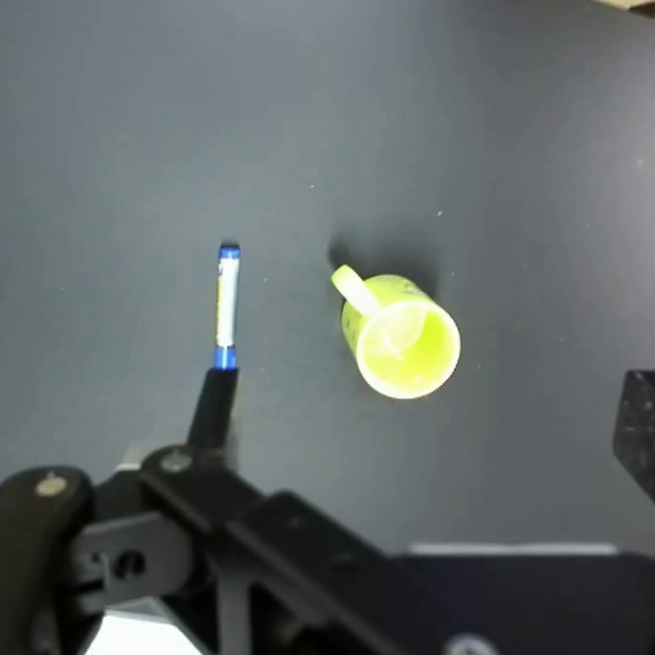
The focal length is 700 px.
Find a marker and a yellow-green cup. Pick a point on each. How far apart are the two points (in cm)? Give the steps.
Marker: pixel (228, 254), depth ≈ 62.5 cm
Yellow-green cup: pixel (402, 335), depth ≈ 66.0 cm
Gap in the image plane ≈ 17.6 cm
Depth gap = 66.0 - 62.5 = 3.5 cm
Straight-line distance = sqrt(gap in the image plane^2 + depth gap^2) = sqrt(17.6^2 + 3.5^2) = 17.9 cm
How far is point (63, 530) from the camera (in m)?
0.10
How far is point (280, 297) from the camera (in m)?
0.66
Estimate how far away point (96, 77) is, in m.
0.58
